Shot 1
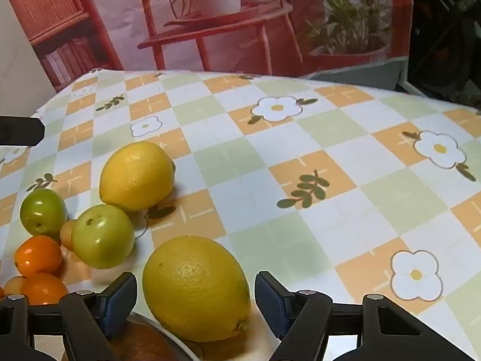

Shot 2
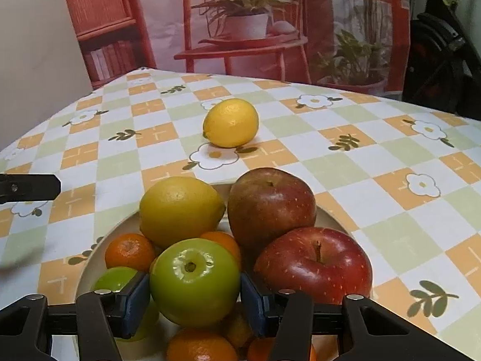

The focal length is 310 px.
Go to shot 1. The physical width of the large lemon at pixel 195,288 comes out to 5.4 centimeters.
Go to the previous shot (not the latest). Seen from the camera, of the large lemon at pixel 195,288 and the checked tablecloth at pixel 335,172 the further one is the checked tablecloth.
